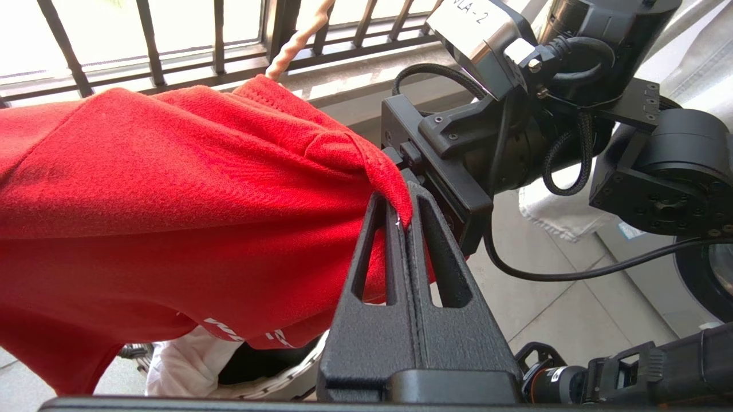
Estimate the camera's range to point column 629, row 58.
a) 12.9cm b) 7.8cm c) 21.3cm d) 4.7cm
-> c) 21.3cm
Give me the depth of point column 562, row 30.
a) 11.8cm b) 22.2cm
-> b) 22.2cm
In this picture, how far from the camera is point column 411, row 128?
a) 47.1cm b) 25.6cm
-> b) 25.6cm
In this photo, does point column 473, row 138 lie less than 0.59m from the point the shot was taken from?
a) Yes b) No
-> a) Yes
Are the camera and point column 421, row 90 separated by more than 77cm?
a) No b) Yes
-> b) Yes
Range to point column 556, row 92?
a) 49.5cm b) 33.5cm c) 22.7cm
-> c) 22.7cm
